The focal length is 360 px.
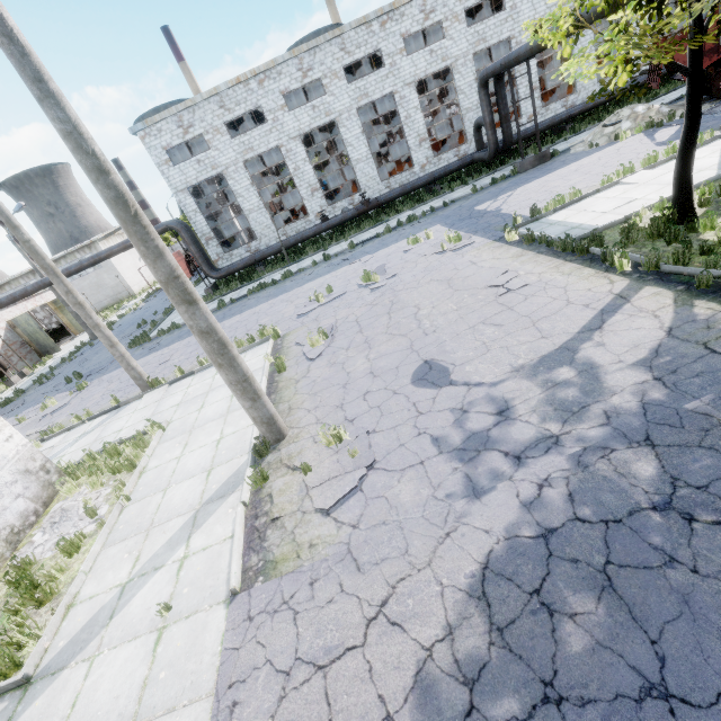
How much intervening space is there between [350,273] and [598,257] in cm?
979

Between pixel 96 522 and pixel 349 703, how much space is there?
265 inches

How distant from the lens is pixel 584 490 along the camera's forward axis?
13.6 ft

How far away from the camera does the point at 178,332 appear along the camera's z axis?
1961 cm

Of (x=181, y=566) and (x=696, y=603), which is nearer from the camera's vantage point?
(x=696, y=603)

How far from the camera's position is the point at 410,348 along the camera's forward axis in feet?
27.6

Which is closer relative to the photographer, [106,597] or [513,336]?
[106,597]

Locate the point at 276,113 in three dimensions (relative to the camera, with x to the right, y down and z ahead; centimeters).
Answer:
(-587, -1729, 2520)

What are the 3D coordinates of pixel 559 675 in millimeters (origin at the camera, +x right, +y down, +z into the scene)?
(1640, 2596, 2973)

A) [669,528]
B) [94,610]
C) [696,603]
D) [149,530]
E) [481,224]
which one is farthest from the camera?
[481,224]

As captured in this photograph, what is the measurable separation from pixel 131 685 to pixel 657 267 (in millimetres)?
10780

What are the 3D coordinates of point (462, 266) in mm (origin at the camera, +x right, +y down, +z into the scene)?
(3257, -3005, 11516)

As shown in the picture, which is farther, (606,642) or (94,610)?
(94,610)

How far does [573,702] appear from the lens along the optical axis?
9.24 feet

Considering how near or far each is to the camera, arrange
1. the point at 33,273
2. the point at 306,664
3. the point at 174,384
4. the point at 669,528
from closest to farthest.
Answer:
the point at 669,528
the point at 306,664
the point at 174,384
the point at 33,273

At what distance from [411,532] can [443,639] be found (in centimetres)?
119

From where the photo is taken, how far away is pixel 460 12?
24406 mm

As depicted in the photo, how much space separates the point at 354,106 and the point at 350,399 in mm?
26248

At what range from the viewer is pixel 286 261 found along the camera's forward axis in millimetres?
24062

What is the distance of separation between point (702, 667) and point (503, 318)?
244 inches

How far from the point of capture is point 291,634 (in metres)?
4.07

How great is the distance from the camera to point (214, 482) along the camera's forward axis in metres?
7.02

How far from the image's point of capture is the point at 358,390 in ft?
25.5
